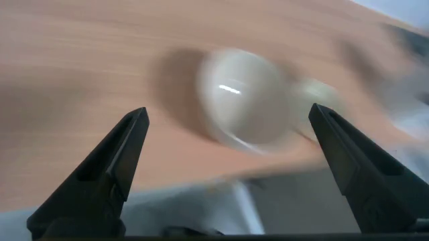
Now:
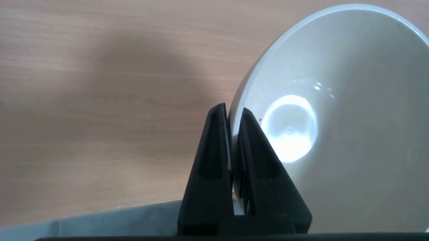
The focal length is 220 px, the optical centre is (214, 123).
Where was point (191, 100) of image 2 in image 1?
[201, 100]
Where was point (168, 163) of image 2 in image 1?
[189, 151]
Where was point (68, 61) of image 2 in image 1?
[99, 66]
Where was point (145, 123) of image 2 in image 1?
[167, 119]
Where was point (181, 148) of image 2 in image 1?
[198, 140]
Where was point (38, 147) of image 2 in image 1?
[86, 139]
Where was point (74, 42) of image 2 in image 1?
[102, 49]
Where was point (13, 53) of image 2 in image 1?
[54, 58]
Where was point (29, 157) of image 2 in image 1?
[81, 147]
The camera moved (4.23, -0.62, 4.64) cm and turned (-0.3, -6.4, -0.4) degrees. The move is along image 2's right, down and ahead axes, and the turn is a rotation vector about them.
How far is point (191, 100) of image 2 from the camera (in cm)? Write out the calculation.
In image 1: (201, 100)
Lens distortion: small
With the camera's turn undone = (201, 100) rotated by (0.3, 6.4, 0.4) degrees = (226, 99)
Parallax in x = 226 − 191 = 35 px
Pixels from centre = 226 − 214 = 12 px
Depth = (focal length × move right − pixels from centre × move ahead) / parallax = (220 × 4.23 − 12 × 4.64) / 35 = (930.6 − 55.68) / 35 = 874.92 / 35 = 25.0 cm
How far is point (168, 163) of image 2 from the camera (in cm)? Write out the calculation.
In image 1: (189, 151)
Lens distortion: small
With the camera's turn undone = (189, 151) rotated by (0.3, 6.4, 0.4) degrees = (213, 150)
Parallax in x = 213 − 168 = 45 px
Pixels from centre = 213 − 214 = -1 px
Depth = (focal length × move right − pixels from centre × move ahead) / parallax = (220 × 4.23 − (-1) × 4.64) / 45 = (930.6 − (-4.64)) / 45 = 935.24 / 45 = 20.8 cm
